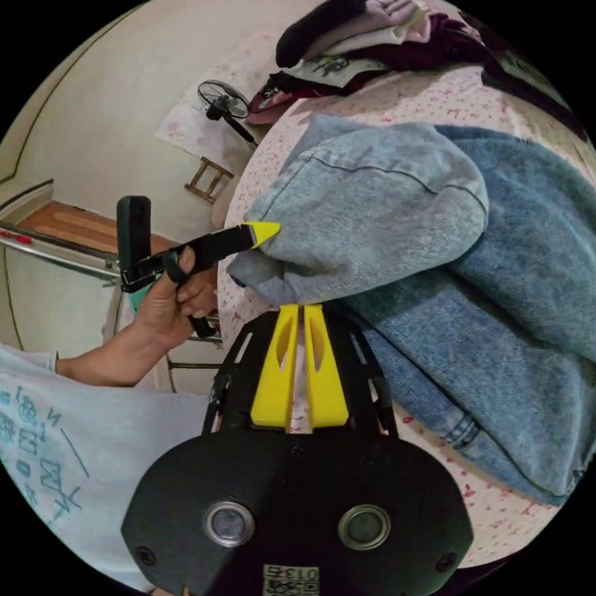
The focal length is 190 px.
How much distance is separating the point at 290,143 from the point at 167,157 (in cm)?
168.6

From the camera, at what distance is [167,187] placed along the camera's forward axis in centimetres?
143.9

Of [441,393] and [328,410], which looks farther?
[441,393]

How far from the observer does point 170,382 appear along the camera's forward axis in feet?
1.683

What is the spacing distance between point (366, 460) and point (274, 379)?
45 mm

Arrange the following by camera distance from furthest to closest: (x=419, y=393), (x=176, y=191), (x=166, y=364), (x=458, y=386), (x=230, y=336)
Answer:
(x=176, y=191)
(x=166, y=364)
(x=230, y=336)
(x=419, y=393)
(x=458, y=386)

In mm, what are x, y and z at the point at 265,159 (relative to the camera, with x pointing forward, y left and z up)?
(520, 102, 448)

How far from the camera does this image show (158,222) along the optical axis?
1608 mm

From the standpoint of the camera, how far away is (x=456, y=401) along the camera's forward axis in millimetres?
102

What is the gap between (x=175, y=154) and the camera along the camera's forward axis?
50.37 inches

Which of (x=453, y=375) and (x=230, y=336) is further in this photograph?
(x=230, y=336)

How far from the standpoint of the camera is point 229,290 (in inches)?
17.09

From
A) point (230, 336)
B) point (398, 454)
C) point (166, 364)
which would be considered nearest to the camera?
point (398, 454)

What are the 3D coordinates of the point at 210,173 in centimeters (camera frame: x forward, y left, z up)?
(155.8, 85.9, 125.4)

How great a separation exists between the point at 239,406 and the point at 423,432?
0.194m

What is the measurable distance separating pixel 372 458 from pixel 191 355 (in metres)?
0.819

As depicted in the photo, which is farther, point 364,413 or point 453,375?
point 453,375

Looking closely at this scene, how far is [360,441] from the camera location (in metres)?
0.045

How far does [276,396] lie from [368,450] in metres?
0.038

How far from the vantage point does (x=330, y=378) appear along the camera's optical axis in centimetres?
7.2

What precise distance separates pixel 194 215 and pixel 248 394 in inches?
87.63

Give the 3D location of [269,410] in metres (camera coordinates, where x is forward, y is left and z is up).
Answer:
(0.060, 0.010, -0.040)

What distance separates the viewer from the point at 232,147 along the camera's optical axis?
148.6 centimetres
